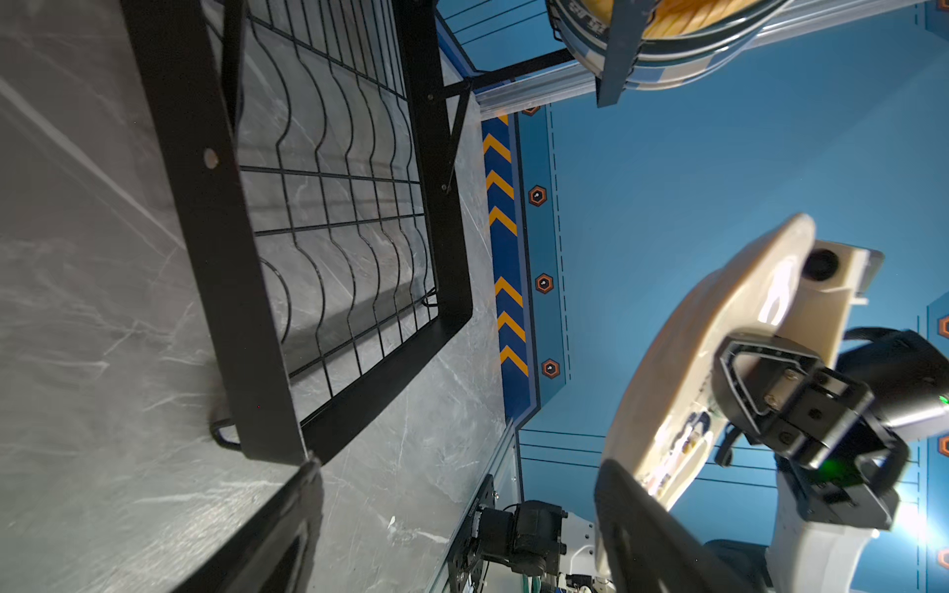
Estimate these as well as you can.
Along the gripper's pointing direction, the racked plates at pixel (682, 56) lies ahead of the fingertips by 7.9in.
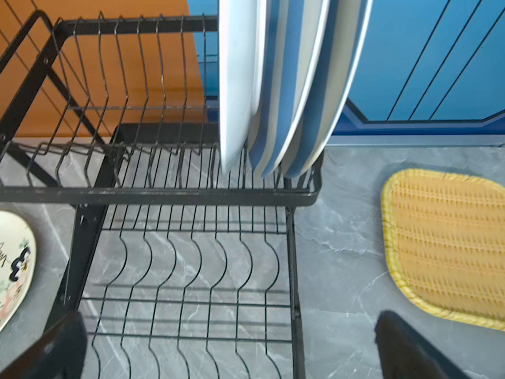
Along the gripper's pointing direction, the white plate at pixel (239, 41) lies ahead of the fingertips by 3.6in.
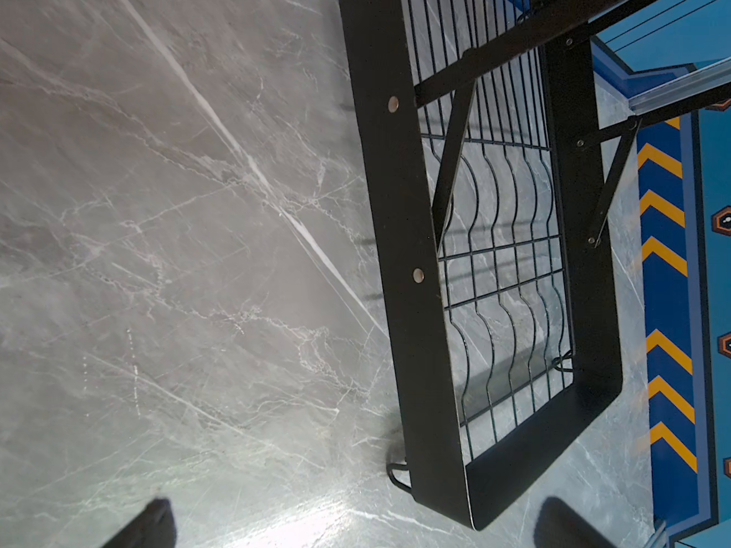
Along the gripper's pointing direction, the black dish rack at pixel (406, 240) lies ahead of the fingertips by 6.2in.
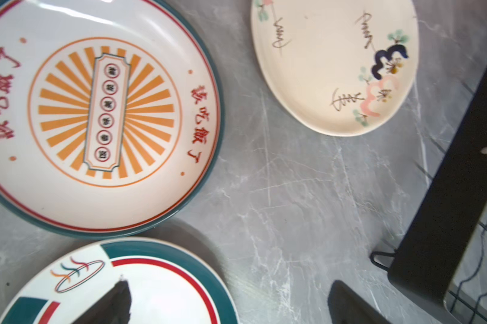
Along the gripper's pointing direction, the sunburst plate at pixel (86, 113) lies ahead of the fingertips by 4.7in.
